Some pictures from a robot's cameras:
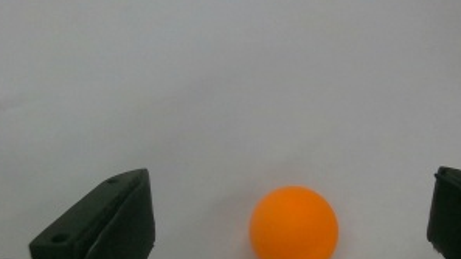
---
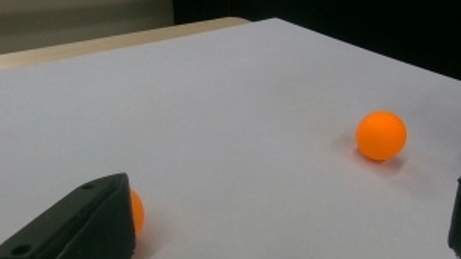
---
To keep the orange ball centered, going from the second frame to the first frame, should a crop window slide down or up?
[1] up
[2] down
2
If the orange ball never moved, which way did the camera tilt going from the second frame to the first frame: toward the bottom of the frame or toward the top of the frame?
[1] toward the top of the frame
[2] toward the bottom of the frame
1
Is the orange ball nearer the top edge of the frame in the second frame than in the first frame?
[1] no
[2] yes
2
